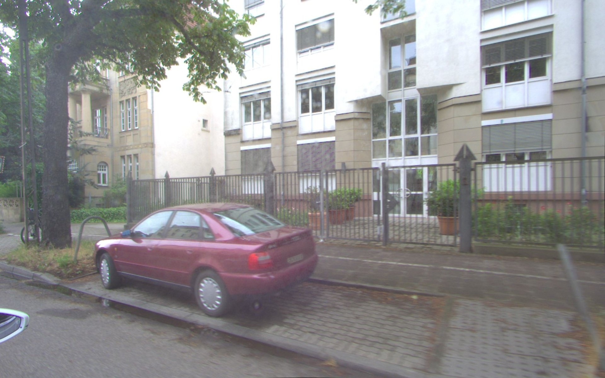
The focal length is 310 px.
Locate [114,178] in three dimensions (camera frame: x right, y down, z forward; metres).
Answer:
(-13.58, -1.11, 22.28)

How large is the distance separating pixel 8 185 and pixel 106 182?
6338 millimetres

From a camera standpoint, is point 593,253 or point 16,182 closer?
point 593,253

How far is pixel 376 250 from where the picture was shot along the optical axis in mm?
7467

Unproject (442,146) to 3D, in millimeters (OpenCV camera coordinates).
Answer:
(5815, -1938, 12873)

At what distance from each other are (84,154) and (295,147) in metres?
17.0

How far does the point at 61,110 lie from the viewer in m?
8.02

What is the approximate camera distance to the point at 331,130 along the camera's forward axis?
15108 millimetres

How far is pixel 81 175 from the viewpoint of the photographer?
2066 cm

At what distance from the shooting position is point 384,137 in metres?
15.1

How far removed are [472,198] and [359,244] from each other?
2.91 m

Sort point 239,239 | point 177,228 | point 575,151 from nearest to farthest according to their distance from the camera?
point 239,239, point 177,228, point 575,151

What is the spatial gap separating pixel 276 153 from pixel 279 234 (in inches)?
500

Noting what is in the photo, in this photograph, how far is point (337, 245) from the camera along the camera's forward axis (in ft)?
26.8

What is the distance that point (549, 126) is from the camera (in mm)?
10859

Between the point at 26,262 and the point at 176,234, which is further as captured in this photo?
the point at 26,262

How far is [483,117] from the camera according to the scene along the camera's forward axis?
11812mm

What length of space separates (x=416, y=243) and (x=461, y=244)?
1.31 meters

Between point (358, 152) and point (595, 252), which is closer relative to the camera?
point (595, 252)

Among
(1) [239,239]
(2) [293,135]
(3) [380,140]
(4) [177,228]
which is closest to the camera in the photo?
(1) [239,239]

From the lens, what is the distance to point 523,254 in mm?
6339

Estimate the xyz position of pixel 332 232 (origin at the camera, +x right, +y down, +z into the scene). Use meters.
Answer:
(0.97, 1.21, 10.29)

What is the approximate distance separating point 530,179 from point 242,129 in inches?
545
